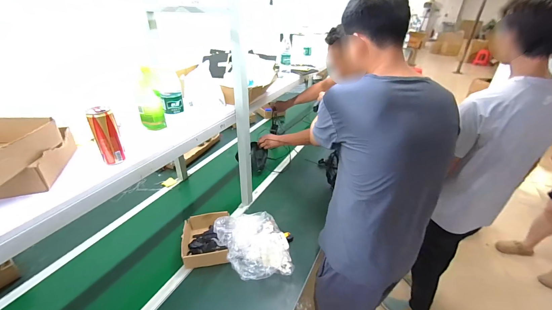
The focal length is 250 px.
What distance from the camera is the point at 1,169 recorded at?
47.3cm

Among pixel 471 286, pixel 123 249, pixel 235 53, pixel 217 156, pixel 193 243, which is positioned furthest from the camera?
pixel 471 286

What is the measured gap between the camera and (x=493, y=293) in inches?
71.34

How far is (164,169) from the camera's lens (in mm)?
1531

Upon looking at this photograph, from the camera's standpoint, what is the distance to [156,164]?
0.749m

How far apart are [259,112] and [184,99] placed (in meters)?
1.294

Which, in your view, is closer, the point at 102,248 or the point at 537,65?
the point at 537,65

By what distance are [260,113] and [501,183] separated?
1.721 meters

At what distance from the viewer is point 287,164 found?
62.67 inches

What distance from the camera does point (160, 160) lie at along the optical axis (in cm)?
76.1

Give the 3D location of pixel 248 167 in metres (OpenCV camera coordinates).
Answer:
(-0.127, 0.058, 1.177)

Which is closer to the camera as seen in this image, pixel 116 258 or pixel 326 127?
pixel 326 127

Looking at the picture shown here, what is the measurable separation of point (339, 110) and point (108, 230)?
3.656 feet

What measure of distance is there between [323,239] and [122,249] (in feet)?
3.032

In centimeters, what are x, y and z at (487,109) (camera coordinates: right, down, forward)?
(74.9, -16.0, 89.7)

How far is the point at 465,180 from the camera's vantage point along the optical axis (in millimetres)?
1028

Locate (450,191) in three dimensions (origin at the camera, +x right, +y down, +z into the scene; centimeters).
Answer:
(74.0, 15.5, 107.5)

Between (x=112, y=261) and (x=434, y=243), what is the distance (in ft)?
4.960

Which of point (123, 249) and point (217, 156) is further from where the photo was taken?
point (217, 156)

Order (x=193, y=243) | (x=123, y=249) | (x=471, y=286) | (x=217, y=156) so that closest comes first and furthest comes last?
(x=193, y=243) → (x=123, y=249) → (x=217, y=156) → (x=471, y=286)

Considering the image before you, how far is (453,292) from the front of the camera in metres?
1.824

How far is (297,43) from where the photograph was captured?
2.036 m

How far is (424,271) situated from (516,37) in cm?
117.1
